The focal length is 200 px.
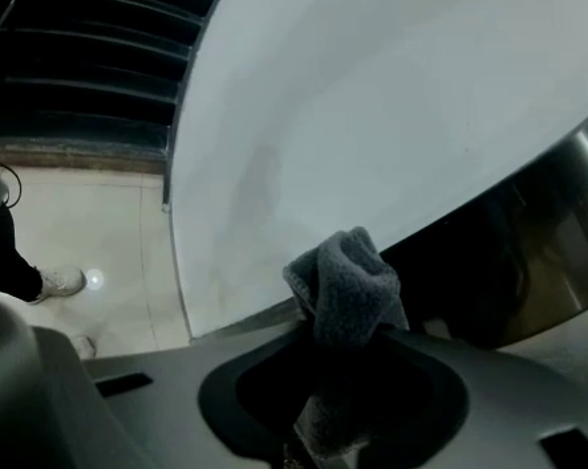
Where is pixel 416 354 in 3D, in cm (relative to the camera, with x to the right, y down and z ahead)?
(4.1, 4.4, 5.8)

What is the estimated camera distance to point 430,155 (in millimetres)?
108

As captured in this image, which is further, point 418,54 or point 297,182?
point 297,182

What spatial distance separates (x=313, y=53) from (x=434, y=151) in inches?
7.66

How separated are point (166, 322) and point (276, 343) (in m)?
0.941

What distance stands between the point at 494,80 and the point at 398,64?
76 mm

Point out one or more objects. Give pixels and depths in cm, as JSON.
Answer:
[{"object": "grey cloth", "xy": [345, 278], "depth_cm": 7.6}]

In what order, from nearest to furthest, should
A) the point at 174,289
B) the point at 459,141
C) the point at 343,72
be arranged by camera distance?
the point at 459,141, the point at 343,72, the point at 174,289

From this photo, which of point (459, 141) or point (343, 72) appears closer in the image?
point (459, 141)

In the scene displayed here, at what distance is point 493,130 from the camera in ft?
0.241

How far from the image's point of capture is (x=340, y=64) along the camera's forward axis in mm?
158

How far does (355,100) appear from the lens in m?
0.151

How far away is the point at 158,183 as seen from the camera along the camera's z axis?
3.252ft

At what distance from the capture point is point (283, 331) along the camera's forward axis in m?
0.087

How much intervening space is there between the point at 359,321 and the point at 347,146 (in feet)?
0.479

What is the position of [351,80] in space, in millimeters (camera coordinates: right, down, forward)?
(47, -145, 151)

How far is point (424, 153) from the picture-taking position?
4.38 inches

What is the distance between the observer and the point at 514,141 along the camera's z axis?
6.5 centimetres
